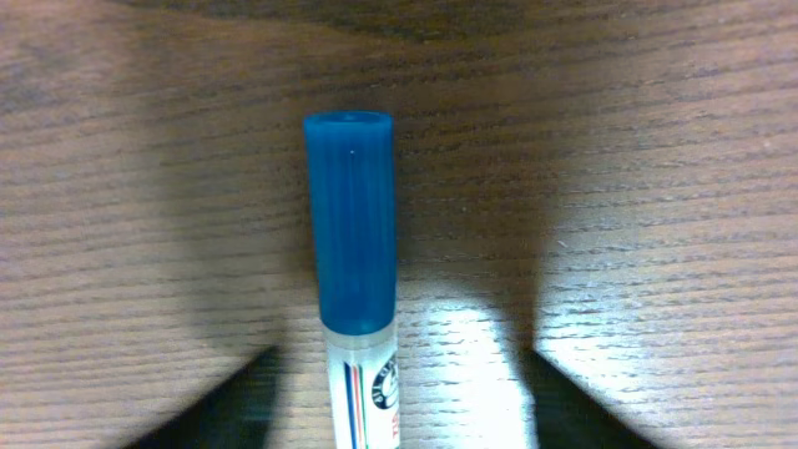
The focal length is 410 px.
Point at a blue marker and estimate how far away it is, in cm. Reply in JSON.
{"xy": [347, 135], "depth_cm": 6.2}
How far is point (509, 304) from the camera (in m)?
0.09
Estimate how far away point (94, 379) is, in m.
0.10
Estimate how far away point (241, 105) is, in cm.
7.0
